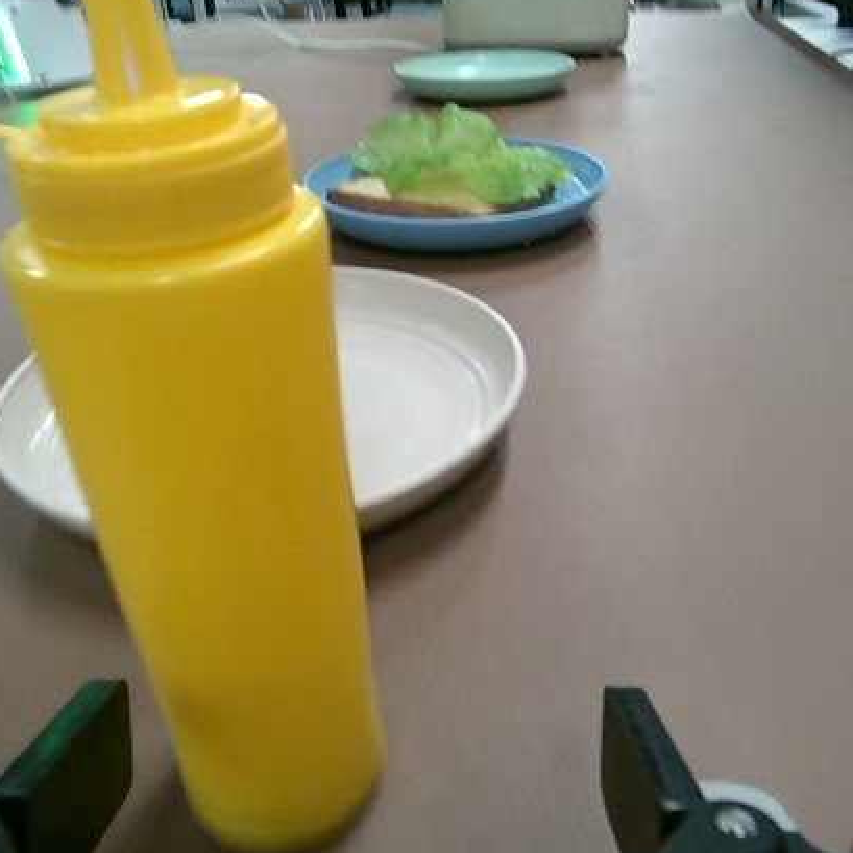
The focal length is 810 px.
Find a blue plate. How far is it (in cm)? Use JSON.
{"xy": [516, 228], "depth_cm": 45.8}
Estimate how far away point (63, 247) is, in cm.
11.0
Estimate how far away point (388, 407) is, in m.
0.319
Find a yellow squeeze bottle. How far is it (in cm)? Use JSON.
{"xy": [167, 270], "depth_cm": 11.1}
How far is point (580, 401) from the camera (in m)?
0.328
